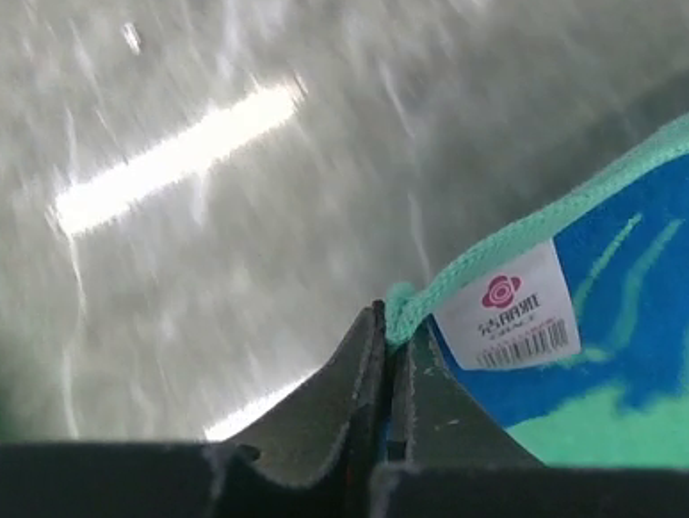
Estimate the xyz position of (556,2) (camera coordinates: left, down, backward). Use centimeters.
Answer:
(-7.7, -9.3, -24.3)

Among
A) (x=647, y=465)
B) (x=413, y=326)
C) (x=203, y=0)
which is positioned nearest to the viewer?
(x=413, y=326)

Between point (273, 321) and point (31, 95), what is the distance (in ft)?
0.37

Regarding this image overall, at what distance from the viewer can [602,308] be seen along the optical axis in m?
0.26

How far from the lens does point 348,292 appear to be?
26.4cm

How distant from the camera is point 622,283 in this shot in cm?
25.8

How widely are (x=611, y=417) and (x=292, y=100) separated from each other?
17.6 centimetres

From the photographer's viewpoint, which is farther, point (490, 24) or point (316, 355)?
point (316, 355)

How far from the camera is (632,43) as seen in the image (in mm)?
246

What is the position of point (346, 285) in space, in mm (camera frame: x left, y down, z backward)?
(-1, 10, -263)

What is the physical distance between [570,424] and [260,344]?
12.7cm

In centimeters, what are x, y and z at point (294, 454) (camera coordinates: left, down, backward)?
(0.5, 2.1, -7.7)

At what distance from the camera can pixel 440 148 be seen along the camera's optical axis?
9.96 inches

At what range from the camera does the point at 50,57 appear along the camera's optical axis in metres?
0.25

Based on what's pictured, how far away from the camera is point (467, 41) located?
0.25m

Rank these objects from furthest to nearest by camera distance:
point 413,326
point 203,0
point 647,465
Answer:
1. point 647,465
2. point 203,0
3. point 413,326

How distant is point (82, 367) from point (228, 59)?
0.408ft

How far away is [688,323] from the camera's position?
0.26 meters

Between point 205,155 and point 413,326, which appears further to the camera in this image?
point 205,155

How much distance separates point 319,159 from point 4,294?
0.401 ft

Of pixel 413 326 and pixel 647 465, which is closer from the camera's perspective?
pixel 413 326

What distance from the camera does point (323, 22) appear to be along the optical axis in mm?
245
